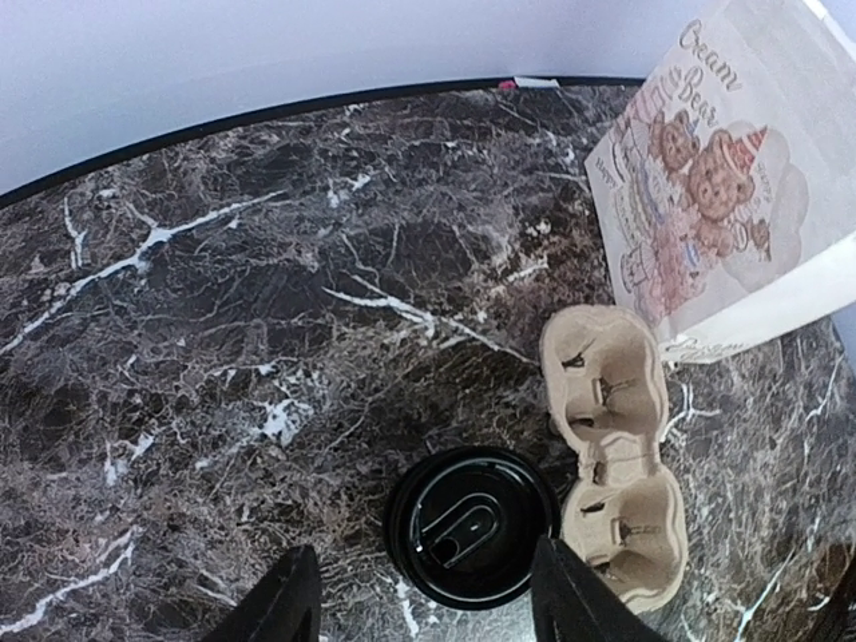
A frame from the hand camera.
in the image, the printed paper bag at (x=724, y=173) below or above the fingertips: above
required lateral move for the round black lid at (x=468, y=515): right
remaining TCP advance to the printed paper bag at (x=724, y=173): 20.1 centimeters
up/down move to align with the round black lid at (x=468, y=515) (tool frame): down 10.1 centimeters
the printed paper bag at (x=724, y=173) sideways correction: right 19.8 centimeters
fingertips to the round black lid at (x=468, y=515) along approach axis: 10.7 centimeters
